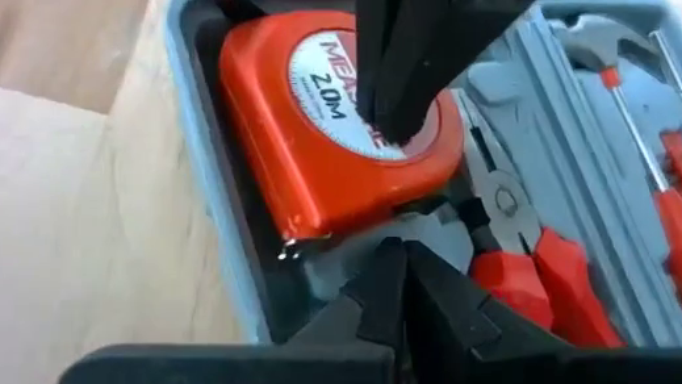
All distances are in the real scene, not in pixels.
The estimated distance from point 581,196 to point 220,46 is 12.6cm.
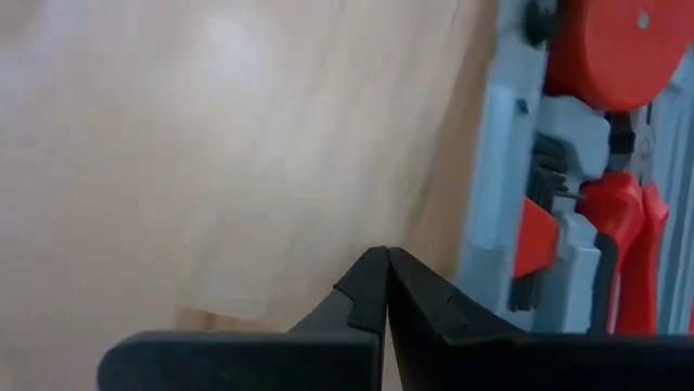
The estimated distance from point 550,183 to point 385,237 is 6.1cm.
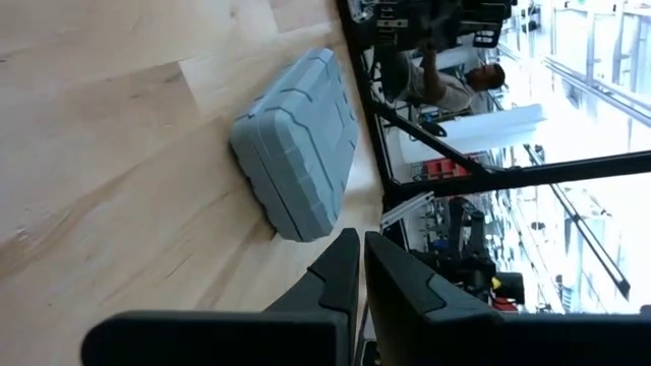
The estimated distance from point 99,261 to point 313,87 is 21.4cm.
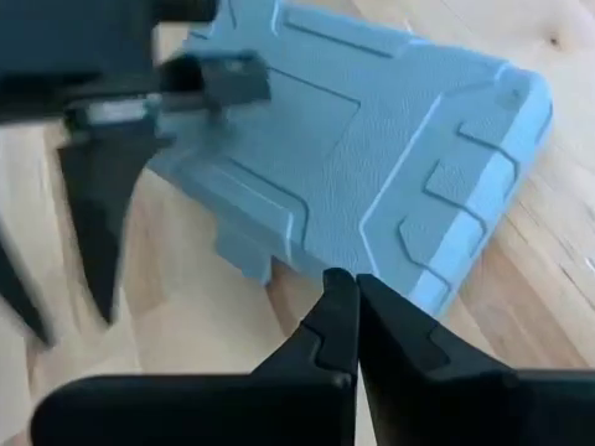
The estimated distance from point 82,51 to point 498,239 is 17.7cm.
